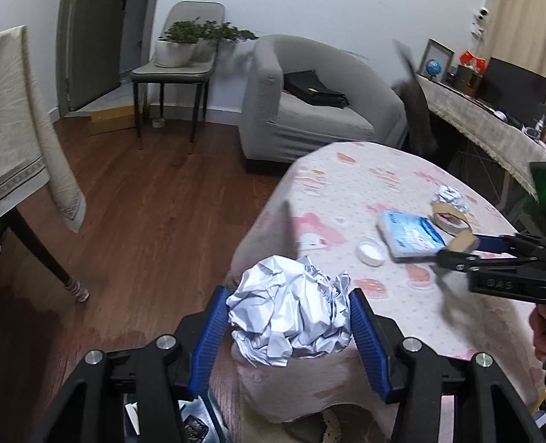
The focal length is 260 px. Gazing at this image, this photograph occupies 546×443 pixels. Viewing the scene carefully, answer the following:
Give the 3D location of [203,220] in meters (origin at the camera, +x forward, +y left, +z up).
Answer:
(0.958, 0.260, 0.004)

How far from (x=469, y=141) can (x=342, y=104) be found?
986 millimetres

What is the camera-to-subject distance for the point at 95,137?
130.1cm

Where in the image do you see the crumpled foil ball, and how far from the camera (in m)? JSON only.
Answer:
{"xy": [290, 310], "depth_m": 0.104}

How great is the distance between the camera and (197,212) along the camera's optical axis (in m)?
0.986

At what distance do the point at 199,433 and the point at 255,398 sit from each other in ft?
1.020

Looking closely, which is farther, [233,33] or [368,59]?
[368,59]

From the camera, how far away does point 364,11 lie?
1148mm

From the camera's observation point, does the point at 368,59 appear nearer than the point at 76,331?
No

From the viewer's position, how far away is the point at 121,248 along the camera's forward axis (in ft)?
2.567

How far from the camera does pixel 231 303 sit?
11.2 cm

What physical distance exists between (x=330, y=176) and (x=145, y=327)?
620mm

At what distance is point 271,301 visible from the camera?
106 millimetres

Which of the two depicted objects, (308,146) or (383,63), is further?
(383,63)

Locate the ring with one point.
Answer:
(462, 241)

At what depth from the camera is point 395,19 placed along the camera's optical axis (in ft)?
3.792

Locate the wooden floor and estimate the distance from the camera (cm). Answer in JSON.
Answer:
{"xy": [141, 221], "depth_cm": 89.2}

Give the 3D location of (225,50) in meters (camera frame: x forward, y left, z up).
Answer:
(1.332, 0.306, 1.039)

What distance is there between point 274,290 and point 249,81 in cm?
118.0

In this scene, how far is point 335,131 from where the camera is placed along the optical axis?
1083 millimetres
